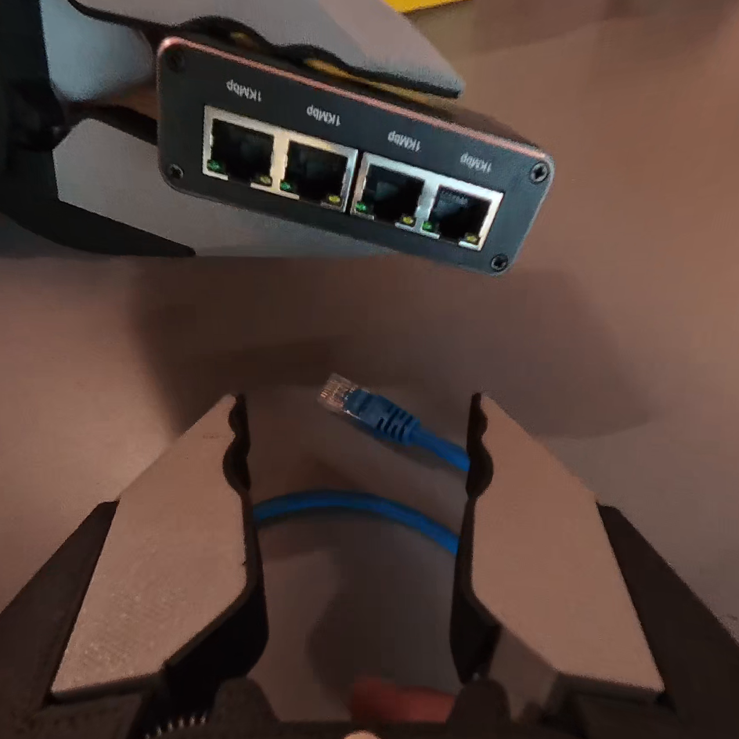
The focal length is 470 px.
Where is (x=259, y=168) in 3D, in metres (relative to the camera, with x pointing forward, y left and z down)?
(0.110, 0.025, -0.042)

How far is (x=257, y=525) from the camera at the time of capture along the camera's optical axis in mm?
161

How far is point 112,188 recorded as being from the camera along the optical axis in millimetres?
139

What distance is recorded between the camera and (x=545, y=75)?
0.837ft

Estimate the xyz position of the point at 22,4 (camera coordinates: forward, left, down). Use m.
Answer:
(0.129, 0.086, -0.087)

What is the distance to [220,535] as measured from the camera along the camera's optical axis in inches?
3.10

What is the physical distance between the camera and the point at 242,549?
0.076 meters

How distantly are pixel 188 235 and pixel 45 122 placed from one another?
0.149 ft

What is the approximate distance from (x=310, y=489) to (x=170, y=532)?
8.9 cm

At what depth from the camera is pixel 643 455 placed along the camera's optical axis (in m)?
0.160

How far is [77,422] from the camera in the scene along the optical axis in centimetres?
18.8

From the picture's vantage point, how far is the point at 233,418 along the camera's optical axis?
118 mm

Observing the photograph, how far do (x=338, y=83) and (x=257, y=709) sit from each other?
0.115 m

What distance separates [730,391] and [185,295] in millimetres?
218

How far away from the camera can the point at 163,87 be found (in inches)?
3.99

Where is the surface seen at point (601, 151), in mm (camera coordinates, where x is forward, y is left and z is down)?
(228, -101, -92)
